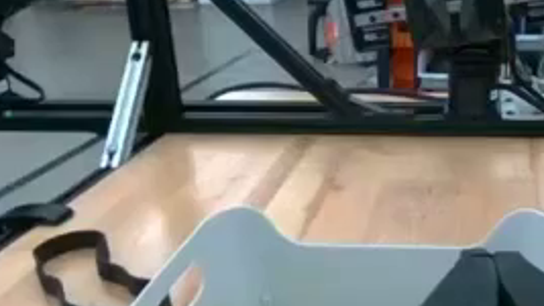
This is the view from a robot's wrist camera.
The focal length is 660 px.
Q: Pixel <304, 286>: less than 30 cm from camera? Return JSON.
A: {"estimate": false}
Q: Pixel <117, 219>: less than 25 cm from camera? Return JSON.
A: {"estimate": false}
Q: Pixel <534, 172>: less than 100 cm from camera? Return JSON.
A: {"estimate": true}
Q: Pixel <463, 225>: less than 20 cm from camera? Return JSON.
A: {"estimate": false}
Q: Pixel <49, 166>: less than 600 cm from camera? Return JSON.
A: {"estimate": true}
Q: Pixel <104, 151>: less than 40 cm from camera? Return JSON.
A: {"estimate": false}
